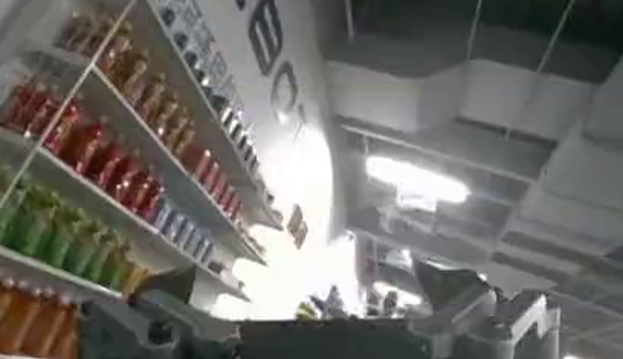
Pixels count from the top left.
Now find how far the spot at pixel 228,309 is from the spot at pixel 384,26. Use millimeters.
3068 mm
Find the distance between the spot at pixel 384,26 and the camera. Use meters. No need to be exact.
4.99 m
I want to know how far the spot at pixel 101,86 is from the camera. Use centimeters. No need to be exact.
173 cm
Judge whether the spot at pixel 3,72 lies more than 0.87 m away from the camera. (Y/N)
Y
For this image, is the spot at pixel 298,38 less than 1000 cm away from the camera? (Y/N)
Y
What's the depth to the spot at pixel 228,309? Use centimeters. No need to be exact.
448 cm
